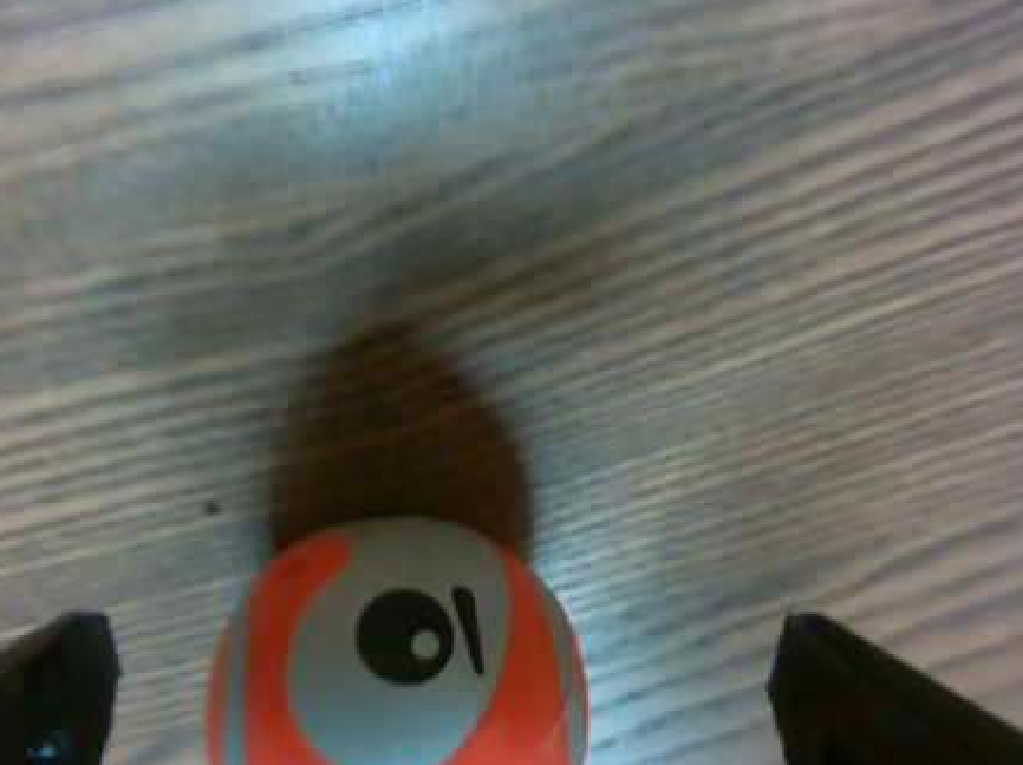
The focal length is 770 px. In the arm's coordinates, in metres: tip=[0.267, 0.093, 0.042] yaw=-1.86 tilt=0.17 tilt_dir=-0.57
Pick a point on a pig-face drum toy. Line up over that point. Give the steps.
Pig-face drum toy: pixel (400, 683)
Going straight down, the gripper lands at: (430, 646)
Error right in the picture ≈ -0.004 m
Error up in the picture ≈ -0.003 m
Picture right, in the arm's axes = (cos(yaw), sin(yaw)) = (cos(-1.86), sin(-1.86)) = (-0.285, -0.958)
Picture up, in the arm's axes = (-sin(yaw), cos(yaw)) = (0.958, -0.285)
Move = error right * picture right + error up * picture up = -0.004 * (-0.285, -0.958) + (-0.003) * (0.958, -0.285) = (-0.002, 0.005) m
Goal = tip + move = (0.267, 0.093) + (-0.002, 0.005) = (0.265, 0.098) m
Distance to move = sqrt((-0.002)^2 + 0.005^2) = 0.005 m
Lined up already (within 0.02 m)? 0.005 < 0.02, so yes
